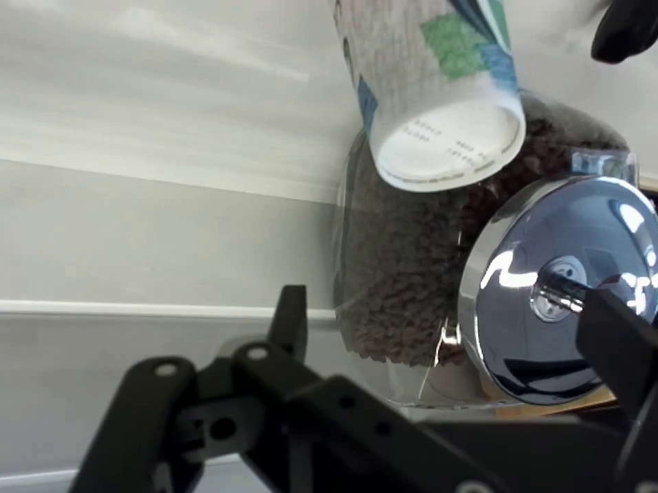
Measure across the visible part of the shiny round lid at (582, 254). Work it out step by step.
Physical span ≈ 12.5 cm
Edge pixels: (488, 373), (635, 189)
Span in pixels = sqrt((635 - 488)^2 + (373 - 189)^2) = 236 px
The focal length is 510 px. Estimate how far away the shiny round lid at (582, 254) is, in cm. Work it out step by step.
Distance from the camera = focal length * physical span / span in pixels = 510 * 12.5 / 236 = 27.0 cm
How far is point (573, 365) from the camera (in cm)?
29.1
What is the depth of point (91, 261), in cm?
34.9
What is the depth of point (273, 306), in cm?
39.6
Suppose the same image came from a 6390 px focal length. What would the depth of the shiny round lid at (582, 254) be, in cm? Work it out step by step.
Distance from the camera = focal length * physical span / span in pixels = 6390 * 12.5 / 236 = 338.5 cm
